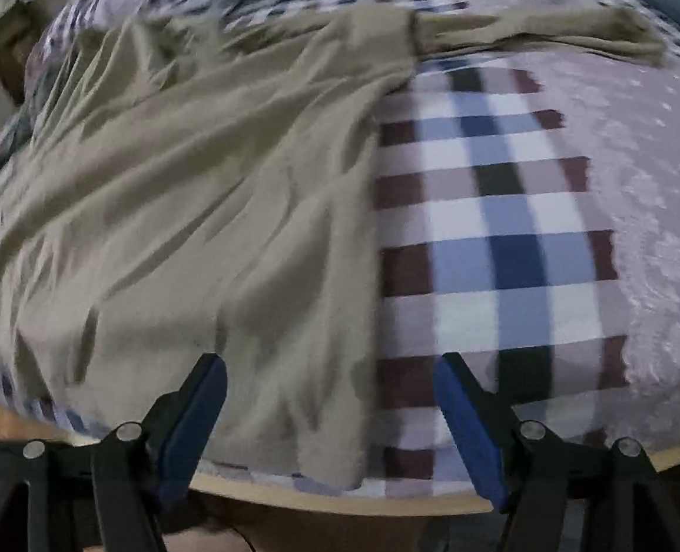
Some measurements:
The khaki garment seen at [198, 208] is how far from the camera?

8.1in

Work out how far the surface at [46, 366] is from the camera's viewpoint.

7.4in

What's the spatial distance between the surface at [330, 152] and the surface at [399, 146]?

1.5in

